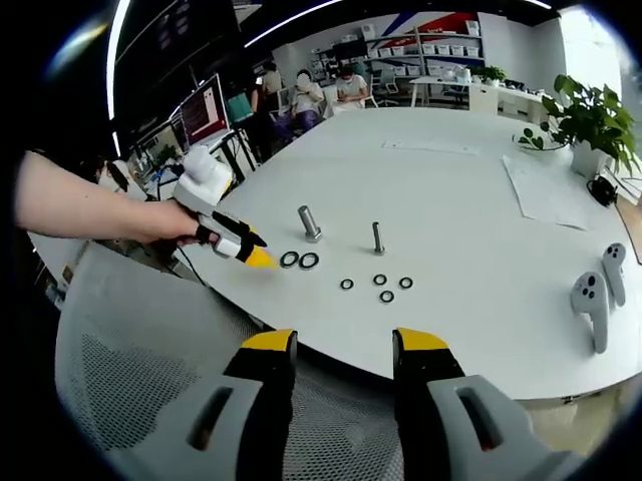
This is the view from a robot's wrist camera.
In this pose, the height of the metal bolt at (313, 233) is 6.6 centimetres.
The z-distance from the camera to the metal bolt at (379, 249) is 32.0 centimetres.
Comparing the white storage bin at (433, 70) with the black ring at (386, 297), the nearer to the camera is the black ring.
